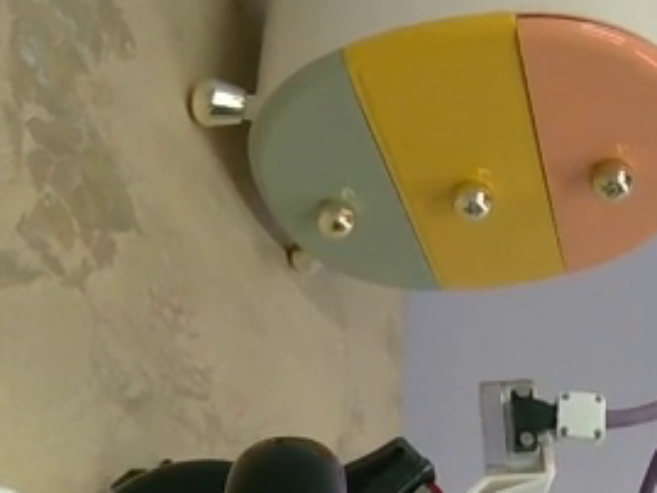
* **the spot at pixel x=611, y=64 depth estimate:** 45.1 cm
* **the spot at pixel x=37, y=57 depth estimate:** 39.1 cm
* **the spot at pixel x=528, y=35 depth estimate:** 43.9 cm
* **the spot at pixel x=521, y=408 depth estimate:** 37.2 cm
